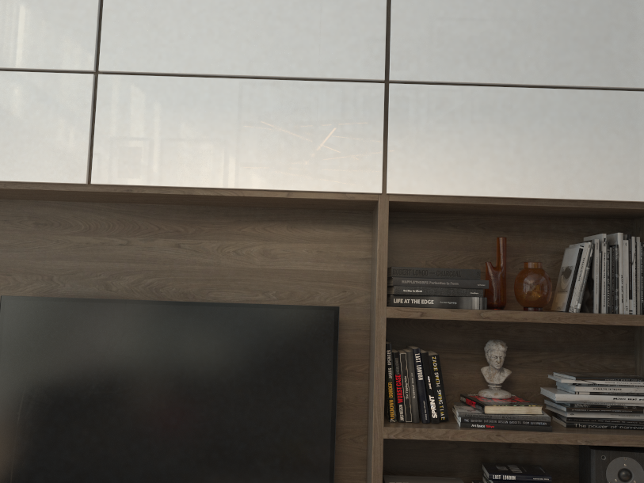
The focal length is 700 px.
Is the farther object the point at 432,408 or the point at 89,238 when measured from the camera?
the point at 89,238

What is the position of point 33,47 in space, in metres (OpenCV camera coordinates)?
(-0.99, -0.67, 2.41)

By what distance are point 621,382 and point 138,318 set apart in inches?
66.8

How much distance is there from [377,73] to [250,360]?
3.62 feet

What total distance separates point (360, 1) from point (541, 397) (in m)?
1.59

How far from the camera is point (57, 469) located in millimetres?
2501

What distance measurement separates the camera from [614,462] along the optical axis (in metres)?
2.35

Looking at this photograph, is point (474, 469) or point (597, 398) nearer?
point (597, 398)

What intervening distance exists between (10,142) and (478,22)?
65.1 inches

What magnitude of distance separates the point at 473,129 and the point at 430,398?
0.93 meters

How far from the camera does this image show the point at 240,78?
2.40m

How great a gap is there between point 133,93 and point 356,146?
787 mm

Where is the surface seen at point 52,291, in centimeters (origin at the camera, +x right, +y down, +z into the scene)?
(-102, 19, 268)

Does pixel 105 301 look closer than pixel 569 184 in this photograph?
No

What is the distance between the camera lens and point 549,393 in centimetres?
246

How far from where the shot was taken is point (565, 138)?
2373 millimetres

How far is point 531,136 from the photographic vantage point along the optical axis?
2.38 meters

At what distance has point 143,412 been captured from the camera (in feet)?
8.24

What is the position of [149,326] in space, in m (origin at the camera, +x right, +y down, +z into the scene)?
(-0.62, 0.30, 2.53)

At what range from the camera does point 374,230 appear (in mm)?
2561

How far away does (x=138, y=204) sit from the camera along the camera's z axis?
270 centimetres
